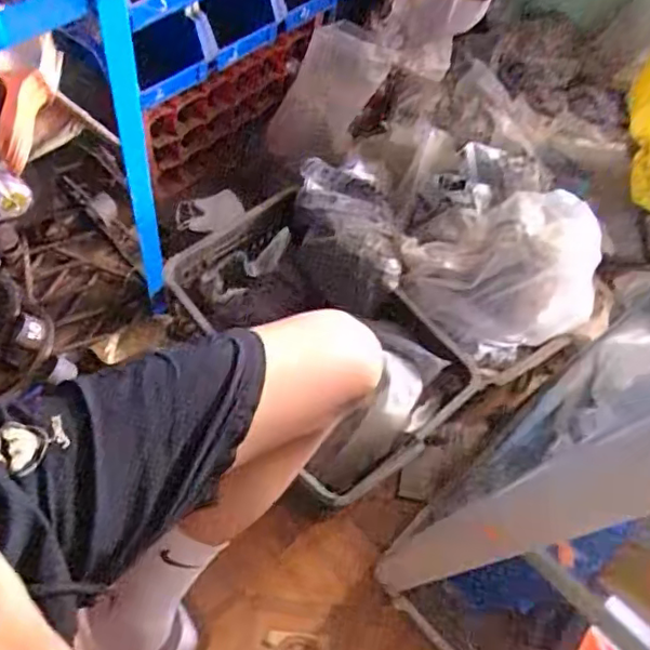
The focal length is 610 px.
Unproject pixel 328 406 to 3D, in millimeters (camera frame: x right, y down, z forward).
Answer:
(-1, 76, 609)

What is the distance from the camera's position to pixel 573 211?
87.2 cm

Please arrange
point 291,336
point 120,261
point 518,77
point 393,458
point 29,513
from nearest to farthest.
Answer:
point 29,513 < point 291,336 < point 393,458 < point 120,261 < point 518,77

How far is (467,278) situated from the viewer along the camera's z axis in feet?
3.02

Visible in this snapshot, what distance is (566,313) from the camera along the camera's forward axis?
0.92 metres

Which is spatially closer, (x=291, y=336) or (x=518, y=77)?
(x=291, y=336)

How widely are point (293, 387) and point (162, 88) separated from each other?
1.872 ft

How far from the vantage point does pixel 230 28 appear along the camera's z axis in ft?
3.56

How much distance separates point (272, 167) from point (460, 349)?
0.56m

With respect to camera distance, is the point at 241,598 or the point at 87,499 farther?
the point at 241,598

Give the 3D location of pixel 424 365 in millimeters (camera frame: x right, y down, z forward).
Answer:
(137, 53, 923)

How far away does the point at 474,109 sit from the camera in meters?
1.22

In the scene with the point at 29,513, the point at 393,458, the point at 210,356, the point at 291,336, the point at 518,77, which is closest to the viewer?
the point at 29,513

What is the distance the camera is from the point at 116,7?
461 mm

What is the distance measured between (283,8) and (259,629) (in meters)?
0.97

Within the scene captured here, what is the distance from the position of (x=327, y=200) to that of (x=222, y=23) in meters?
0.42

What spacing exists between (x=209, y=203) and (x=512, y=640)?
868 mm

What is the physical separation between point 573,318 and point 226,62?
664mm

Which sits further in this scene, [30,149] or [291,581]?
[291,581]

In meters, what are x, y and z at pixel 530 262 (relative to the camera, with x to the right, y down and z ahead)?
(0.275, -0.092, 0.882)

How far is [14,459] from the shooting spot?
44.1 centimetres

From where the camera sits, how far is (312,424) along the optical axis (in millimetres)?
612

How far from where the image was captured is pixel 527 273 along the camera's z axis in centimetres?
88.0
